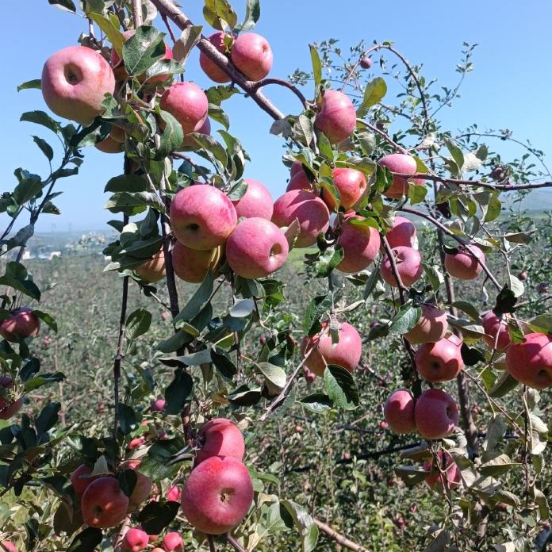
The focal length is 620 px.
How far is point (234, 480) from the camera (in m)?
0.61
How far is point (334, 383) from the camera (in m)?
0.66
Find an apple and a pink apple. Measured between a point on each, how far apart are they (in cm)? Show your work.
Apple: at (217, 495), depth ≈ 60.0 cm
Pink apple: at (77, 83), depth ≈ 64.3 cm
Gap across the image ≈ 43.5 cm
Depth gap = 64.3 - 60.0 = 4.3 cm
Straight-line distance = sqrt(gap across the image^2 + depth gap^2) = sqrt(43.5^2 + 4.3^2) = 43.7 cm
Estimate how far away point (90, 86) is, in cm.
64.5
